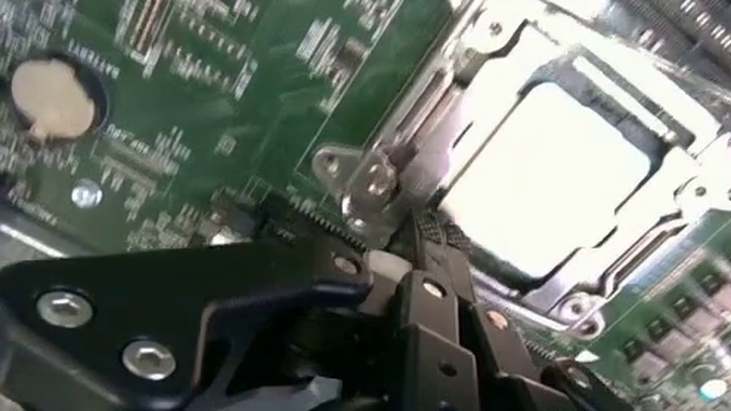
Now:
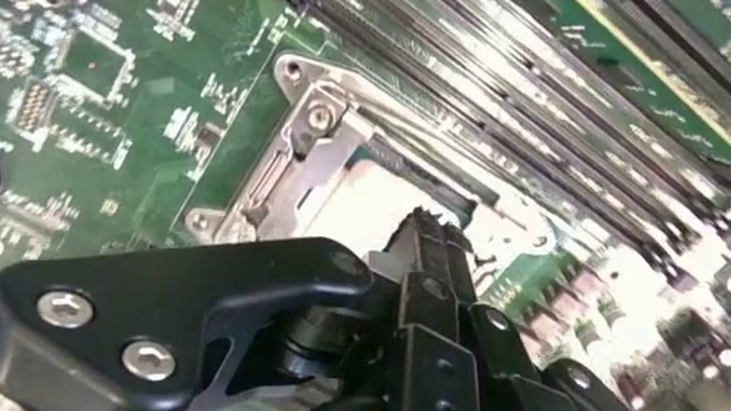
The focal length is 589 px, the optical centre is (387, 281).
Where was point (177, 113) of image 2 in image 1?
[315, 27]
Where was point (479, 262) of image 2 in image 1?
[662, 218]
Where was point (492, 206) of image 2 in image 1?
[686, 148]
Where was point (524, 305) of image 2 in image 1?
[704, 273]
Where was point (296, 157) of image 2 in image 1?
[456, 82]
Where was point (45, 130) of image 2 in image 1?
[158, 50]
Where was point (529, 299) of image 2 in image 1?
[711, 266]
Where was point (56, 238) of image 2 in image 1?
[163, 183]
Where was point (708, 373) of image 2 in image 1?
out of view
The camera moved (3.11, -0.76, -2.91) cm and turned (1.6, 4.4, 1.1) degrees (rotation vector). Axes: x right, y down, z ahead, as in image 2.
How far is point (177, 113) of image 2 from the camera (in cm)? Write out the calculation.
Match in image 1: (315, 27)
Lens distortion: small
With the camera's turn undone = (315, 27) rotated by (-1.6, -4.4, -1.1) degrees = (265, 45)
Disparity in x = 265 − 177 = 88 px
Pixels from centre = 265 − 387 = -122 px
Depth = (focal length × move right − pixels from centre × move ahead) / disparity = (589 × 3.11 − (-122) × (-2.91)) / 88 = (1831.79 − 355.02) / 88 = 1476.77 / 88 = 16.8 cm
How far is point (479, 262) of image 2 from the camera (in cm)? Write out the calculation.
Match in image 1: (662, 218)
Lens distortion: small
With the camera's turn undone = (662, 218) rotated by (-1.6, -4.4, -1.1) degrees = (607, 232)
Disparity in x = 607 − 479 = 128 px
Pixels from centre = 607 − 387 = 220 px
Depth = (focal length × move right − pixels from centre × move ahead) / disparity = (589 × 3.11 − 220 × (-2.91)) / 128 = (1831.79 − (-640.2)) / 128 = 2471.99 / 128 = 19.3 cm
